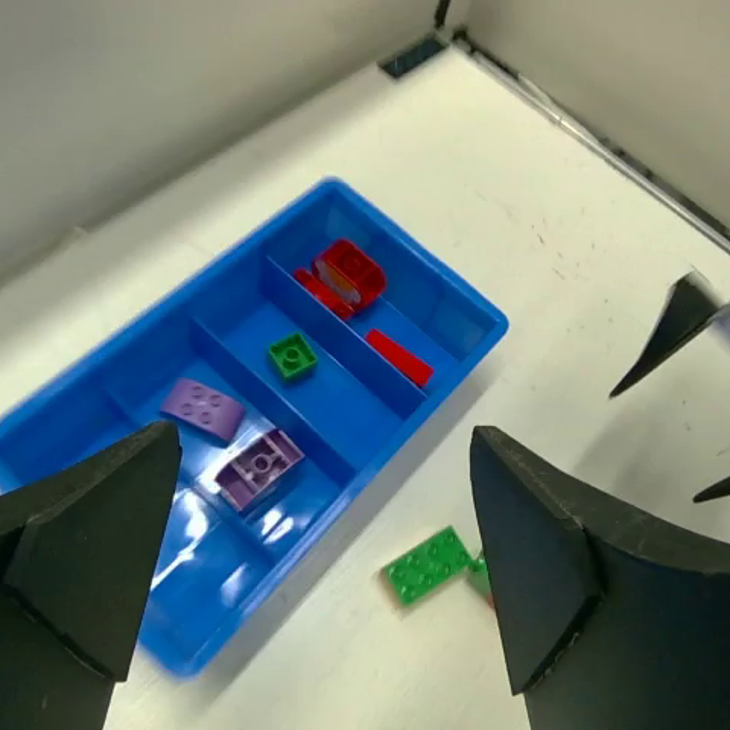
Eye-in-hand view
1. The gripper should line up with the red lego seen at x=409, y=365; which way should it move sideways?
right
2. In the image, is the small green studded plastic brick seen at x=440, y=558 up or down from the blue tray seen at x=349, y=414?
down
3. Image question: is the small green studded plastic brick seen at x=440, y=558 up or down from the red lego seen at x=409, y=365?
down
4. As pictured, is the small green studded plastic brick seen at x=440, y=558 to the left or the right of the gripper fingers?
right
